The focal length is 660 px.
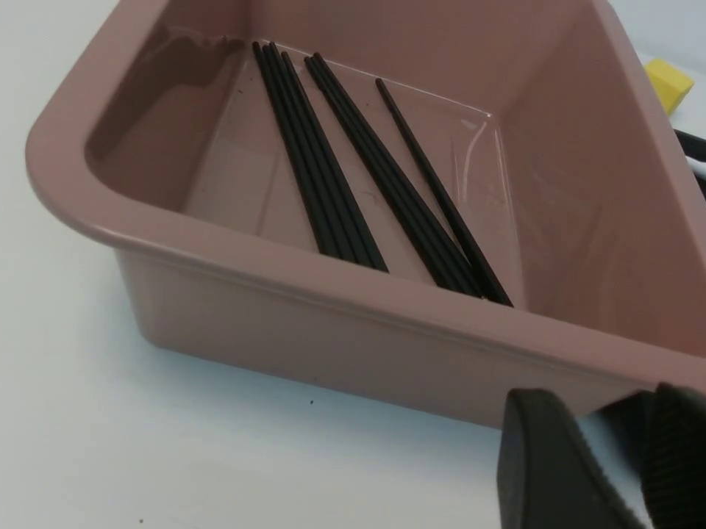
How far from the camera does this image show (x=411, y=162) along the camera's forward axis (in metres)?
0.372

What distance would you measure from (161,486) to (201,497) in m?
0.013

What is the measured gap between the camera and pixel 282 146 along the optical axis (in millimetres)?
343

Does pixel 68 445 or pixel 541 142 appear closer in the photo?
pixel 68 445

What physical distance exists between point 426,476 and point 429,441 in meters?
0.014

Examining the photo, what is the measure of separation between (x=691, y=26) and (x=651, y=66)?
0.140 metres

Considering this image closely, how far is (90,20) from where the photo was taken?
14.29 inches

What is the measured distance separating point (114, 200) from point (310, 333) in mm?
70

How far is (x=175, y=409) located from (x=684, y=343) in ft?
0.555

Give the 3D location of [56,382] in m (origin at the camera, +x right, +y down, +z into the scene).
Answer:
(-0.096, 0.038, 0.214)

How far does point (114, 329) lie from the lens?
237 millimetres

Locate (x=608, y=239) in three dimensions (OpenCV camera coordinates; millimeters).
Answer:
(107, -10, 280)

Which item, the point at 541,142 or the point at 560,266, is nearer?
the point at 560,266

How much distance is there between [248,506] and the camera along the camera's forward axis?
0.677 feet

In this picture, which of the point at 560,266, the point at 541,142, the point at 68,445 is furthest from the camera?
the point at 541,142

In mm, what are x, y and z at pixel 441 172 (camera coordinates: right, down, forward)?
(50, -52, 374)

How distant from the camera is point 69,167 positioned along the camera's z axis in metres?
0.166

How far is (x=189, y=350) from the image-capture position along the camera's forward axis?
0.753 ft

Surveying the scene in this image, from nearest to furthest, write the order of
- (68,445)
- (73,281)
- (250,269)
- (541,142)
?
(250,269) → (68,445) → (73,281) → (541,142)

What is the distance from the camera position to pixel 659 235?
251mm

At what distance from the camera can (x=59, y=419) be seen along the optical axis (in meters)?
0.206

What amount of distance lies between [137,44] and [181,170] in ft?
0.235

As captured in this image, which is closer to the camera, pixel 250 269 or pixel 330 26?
pixel 250 269
